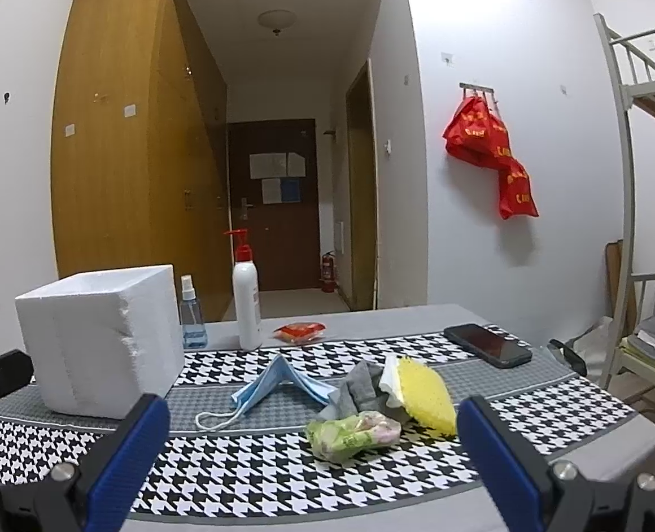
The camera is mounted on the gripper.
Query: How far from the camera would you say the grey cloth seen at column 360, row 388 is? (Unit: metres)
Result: 0.347m
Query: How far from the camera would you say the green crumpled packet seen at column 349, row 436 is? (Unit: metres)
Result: 0.281m
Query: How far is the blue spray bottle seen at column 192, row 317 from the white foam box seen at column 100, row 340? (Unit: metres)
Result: 0.253m
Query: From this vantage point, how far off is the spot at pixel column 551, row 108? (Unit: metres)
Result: 1.511m
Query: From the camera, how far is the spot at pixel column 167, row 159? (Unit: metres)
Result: 1.699m
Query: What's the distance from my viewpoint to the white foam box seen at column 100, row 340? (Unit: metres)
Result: 0.317m
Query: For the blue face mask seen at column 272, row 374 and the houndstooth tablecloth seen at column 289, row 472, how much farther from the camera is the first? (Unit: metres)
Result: 0.135m
